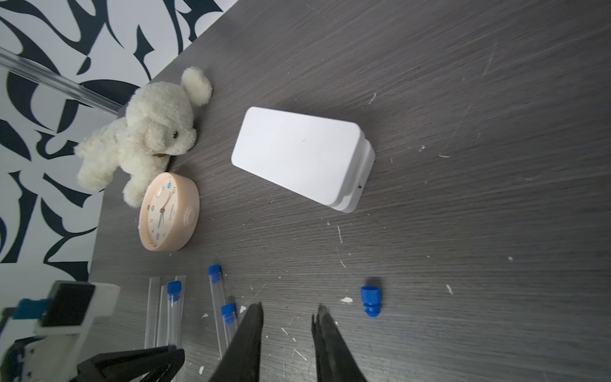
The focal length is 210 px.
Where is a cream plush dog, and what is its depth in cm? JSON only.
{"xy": [136, 144], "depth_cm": 31.9}
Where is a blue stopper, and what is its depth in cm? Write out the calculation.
Pixel: (370, 292)
Endpoints: (370, 286), (372, 316)
Apparent size = √((372 - 370)² + (316 - 286)²) = 30 px
Actual size ≈ 2.4 cm
Distance = focal length × actual size / apparent size = 210 × 2.4 / 30 = 16.8 cm
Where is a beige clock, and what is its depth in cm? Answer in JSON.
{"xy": [170, 203], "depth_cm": 34.0}
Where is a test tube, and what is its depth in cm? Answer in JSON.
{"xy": [215, 269], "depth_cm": 29.8}
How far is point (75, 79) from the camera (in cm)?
64.0
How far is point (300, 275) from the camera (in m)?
0.236
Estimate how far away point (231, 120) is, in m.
0.359
